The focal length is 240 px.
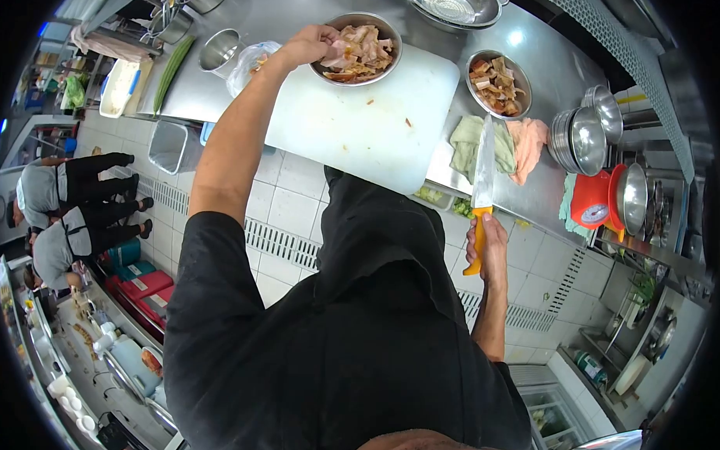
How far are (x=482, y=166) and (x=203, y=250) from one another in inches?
17.98

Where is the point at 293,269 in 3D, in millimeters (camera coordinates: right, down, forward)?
(-430, 288, 1501)

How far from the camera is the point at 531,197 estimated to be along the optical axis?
0.492 metres

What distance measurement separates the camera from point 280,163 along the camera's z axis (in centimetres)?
138.3

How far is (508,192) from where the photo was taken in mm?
501

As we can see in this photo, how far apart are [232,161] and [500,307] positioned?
48.3 centimetres

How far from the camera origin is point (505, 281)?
1.201ft

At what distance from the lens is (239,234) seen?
0.242 m

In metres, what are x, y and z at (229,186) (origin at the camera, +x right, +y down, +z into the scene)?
(-0.161, -0.047, 0.261)

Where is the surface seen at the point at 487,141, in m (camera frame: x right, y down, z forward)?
(0.243, -0.158, 0.387)

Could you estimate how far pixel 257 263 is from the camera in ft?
5.080

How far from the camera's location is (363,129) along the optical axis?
1.588ft

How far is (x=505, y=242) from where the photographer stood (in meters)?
0.370

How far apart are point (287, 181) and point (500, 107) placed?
49.34 inches

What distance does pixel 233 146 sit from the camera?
0.255 m
